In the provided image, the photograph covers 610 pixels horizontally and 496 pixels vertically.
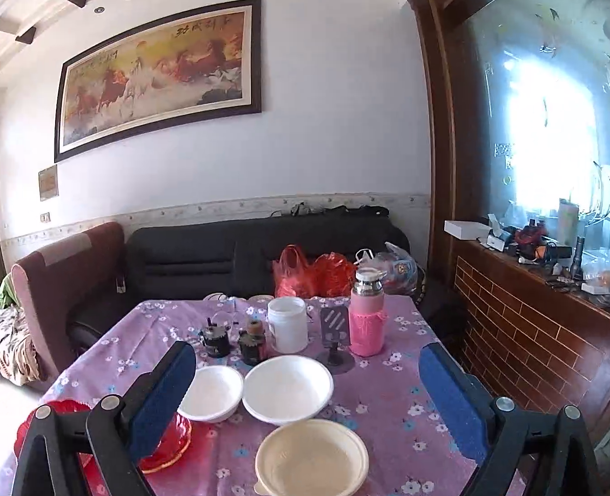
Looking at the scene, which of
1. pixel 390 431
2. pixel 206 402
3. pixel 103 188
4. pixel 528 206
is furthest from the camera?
pixel 103 188

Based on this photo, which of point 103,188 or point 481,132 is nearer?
point 481,132

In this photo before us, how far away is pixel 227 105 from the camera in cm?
165.6

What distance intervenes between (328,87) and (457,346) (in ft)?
5.88

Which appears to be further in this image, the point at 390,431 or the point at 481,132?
the point at 481,132

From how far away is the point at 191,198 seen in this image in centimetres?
181.8

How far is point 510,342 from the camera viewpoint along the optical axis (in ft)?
2.70

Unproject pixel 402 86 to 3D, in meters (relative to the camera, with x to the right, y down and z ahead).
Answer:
(0.700, -1.180, 1.671)

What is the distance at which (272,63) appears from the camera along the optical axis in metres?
1.61

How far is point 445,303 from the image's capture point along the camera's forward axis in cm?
122.8

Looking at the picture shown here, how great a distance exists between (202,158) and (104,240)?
902 millimetres

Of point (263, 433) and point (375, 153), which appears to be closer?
point (263, 433)

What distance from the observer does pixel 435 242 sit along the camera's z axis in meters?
1.67

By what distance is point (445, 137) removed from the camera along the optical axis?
1.48 m

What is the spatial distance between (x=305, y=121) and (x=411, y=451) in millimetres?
1830

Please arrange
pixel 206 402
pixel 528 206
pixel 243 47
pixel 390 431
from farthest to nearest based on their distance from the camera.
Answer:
1. pixel 243 47
2. pixel 528 206
3. pixel 206 402
4. pixel 390 431

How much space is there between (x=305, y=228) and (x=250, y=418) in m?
1.33

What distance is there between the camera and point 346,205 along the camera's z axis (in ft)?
6.10

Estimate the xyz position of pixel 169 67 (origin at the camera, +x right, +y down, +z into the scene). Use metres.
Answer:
(-0.997, -1.352, 1.548)

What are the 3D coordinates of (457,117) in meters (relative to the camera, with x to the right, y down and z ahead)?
(0.818, -0.719, 1.222)

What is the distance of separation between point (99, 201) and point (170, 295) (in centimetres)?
108.9

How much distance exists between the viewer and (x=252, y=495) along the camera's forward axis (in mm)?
258

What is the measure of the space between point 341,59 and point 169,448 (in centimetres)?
214.4
